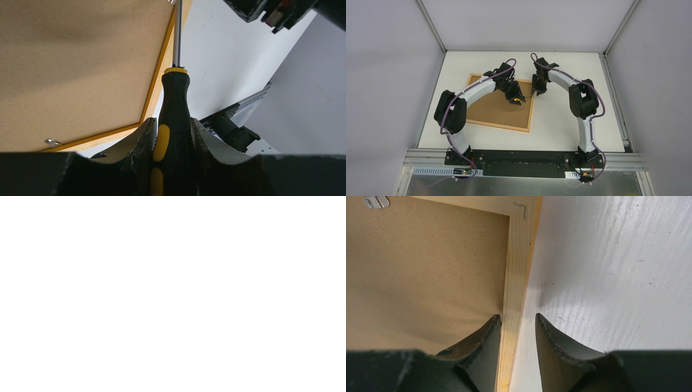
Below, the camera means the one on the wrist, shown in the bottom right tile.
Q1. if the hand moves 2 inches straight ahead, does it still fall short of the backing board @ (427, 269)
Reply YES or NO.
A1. NO

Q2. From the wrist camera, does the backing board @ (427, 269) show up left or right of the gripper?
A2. left

